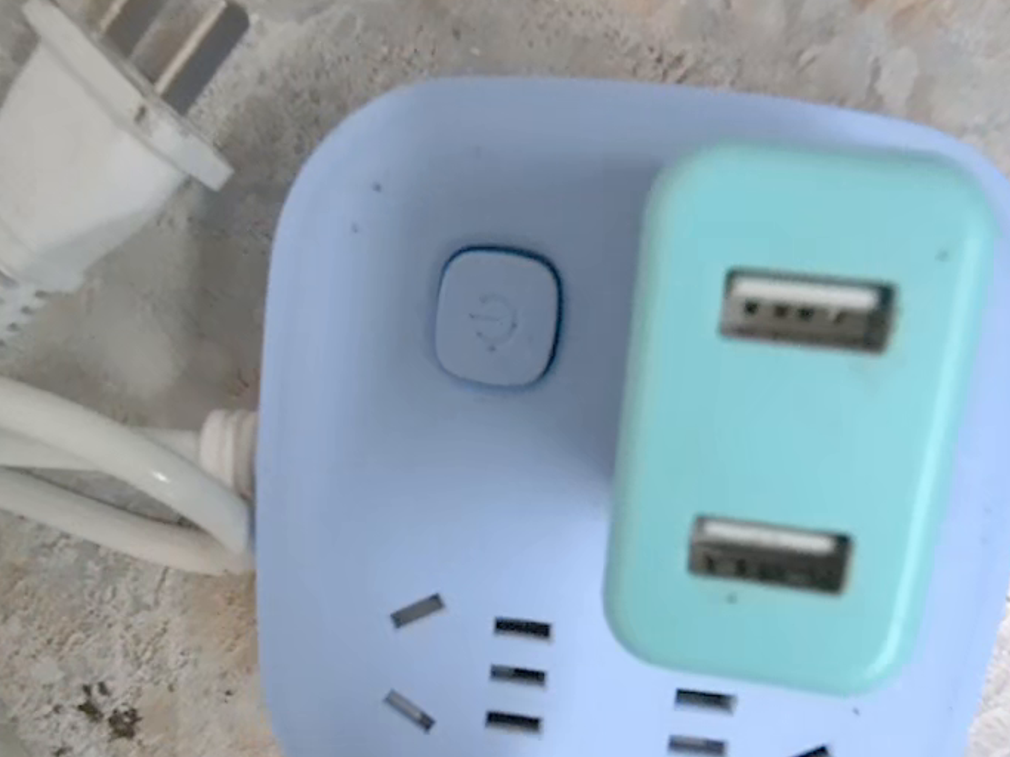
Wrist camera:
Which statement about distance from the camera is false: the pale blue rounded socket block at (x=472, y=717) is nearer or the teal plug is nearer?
the pale blue rounded socket block is nearer

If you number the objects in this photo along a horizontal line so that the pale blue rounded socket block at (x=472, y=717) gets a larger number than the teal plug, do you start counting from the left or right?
right

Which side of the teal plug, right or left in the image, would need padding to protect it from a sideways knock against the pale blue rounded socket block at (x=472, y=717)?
left

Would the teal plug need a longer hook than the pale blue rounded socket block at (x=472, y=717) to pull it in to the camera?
no

